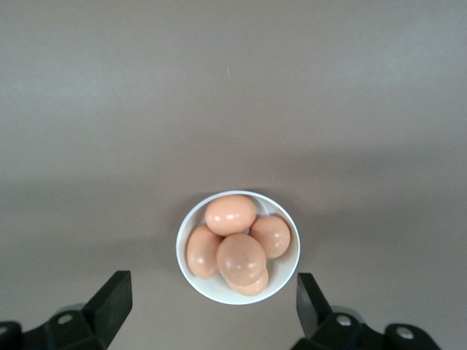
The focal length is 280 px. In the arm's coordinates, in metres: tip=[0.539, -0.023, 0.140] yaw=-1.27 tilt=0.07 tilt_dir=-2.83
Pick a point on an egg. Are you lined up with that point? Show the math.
Egg: at (230, 214)
Going straight down, the gripper lands at: (222, 220)
Gap right in the image ≈ 0.008 m
Gap up in the image ≈ 0.004 m
Image right, in the arm's axes = (cos(yaw), sin(yaw)) = (cos(-1.27), sin(-1.27)) = (0.296, -0.955)
Image up, in the arm's axes = (-sin(yaw), cos(yaw)) = (0.955, 0.296)
Move = gap right × image right + gap up × image up = 0.008 × (0.296, -0.955) + 0.004 × (0.955, 0.296) = (0.006, -0.006) m
Goal = tip + move = (0.539, -0.023) + (0.006, -0.006) = (0.545, -0.029) m
Distance to move = √(0.006² + (-0.006)²) = 0.008 m
Lined up (within 0.02 m)? 0.008 < 0.02, so yes
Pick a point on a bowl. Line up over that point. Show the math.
Bowl: at (214, 288)
Going straight down, the gripper lands at: (222, 220)
Gap right in the image ≈ -0.010 m
Gap up in the image ≈ -0.076 m
Image right, in the arm's axes = (cos(yaw), sin(yaw)) = (cos(-1.27), sin(-1.27)) = (0.296, -0.955)
Image up, in the arm's axes = (-sin(yaw), cos(yaw)) = (0.955, 0.296)
Move = gap right × image right + gap up × image up = -0.010 × (0.296, -0.955) + (-0.076) × (0.955, 0.296) = (-0.076, -0.013) m
Goal = tip + move = (0.539, -0.023) + (-0.076, -0.013) = (0.463, -0.036) m
Distance to move = √((-0.076)² + (-0.013)²) = 0.077 m
Lined up to begin with (within 0.02 m)? 0.077 ≥ 0.02, so no
